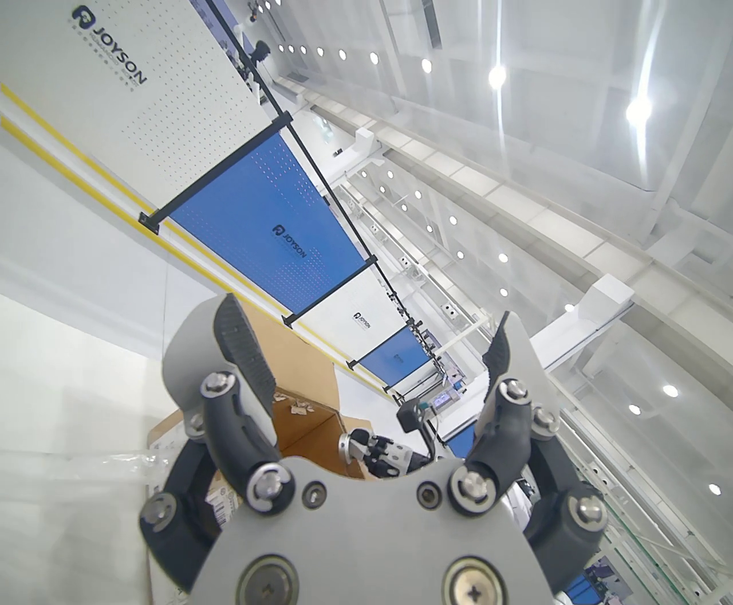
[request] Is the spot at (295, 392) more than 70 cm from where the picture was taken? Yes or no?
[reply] no
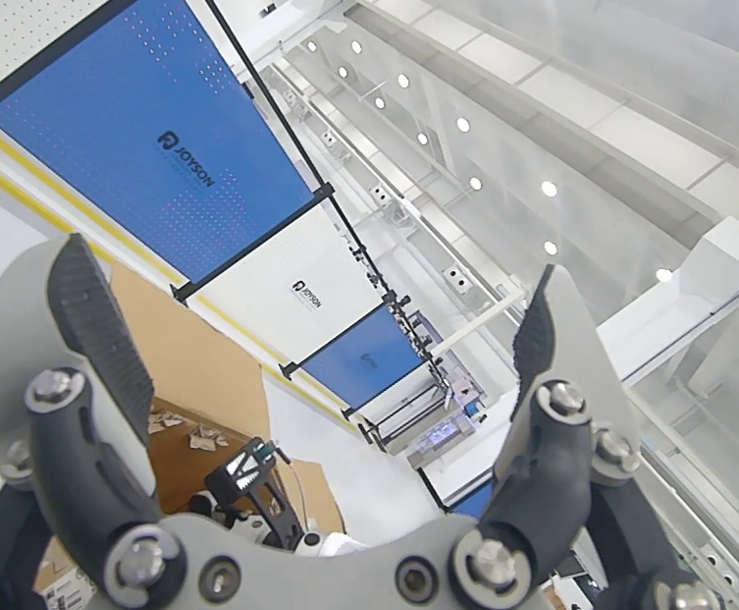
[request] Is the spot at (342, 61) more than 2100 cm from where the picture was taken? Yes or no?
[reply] no
